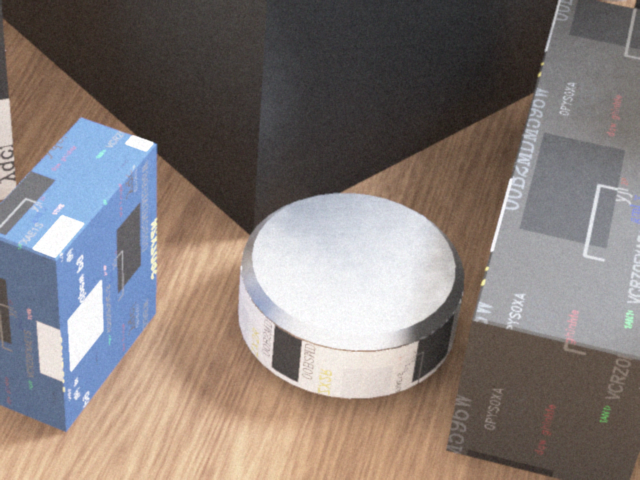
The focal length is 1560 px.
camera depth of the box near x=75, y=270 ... 20in
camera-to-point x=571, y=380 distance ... 21in
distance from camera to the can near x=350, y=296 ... 23in
